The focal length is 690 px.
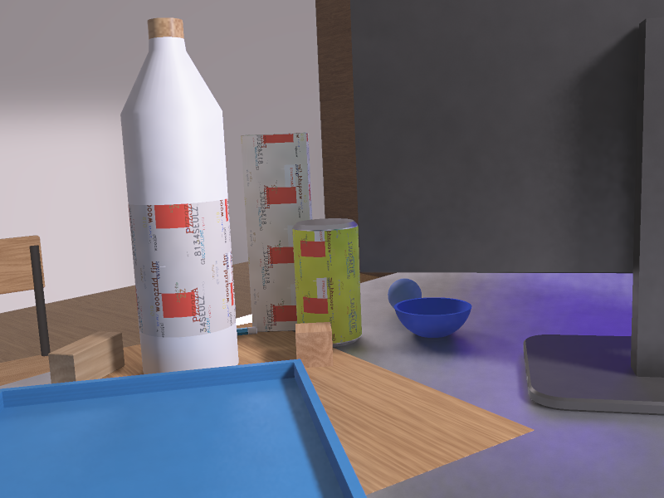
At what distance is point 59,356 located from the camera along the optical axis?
1.923 ft

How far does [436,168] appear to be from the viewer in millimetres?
576

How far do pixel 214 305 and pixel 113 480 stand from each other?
0.208 metres

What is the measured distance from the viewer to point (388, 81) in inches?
22.59

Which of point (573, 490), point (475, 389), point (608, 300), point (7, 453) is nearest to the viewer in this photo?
point (573, 490)

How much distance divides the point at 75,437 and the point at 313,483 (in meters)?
0.188

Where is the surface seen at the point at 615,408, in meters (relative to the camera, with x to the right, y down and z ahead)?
(0.203, 0.114, 0.494)

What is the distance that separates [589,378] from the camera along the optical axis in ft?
1.774

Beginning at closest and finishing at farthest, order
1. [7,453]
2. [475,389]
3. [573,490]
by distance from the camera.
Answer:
[573,490] → [7,453] → [475,389]

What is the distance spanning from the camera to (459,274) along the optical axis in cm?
102.0

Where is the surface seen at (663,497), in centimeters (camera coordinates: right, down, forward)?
(18.3, 13.7, 38.0)

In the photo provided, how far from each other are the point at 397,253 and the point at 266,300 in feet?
0.667

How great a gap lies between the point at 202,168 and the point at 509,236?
264 millimetres

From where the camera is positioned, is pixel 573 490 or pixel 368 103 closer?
pixel 573 490

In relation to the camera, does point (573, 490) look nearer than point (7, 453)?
Yes

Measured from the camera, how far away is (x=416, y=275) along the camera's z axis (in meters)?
1.021

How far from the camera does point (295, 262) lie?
2.258ft

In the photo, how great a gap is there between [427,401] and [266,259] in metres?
0.271

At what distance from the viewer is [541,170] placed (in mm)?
557

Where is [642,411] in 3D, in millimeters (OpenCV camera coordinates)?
(220, 115, 490)

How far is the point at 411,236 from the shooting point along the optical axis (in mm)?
590

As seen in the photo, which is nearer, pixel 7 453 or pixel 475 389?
pixel 7 453

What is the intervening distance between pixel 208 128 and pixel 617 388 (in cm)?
38.7
